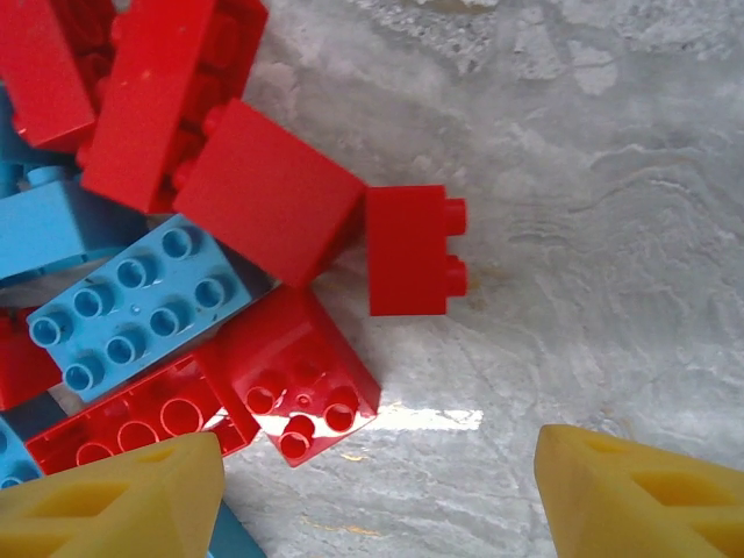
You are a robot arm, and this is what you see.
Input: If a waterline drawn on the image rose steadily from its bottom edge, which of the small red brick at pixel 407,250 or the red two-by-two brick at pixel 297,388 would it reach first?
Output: The red two-by-two brick
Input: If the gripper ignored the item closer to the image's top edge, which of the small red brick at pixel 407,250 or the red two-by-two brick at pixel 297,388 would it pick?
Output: The red two-by-two brick
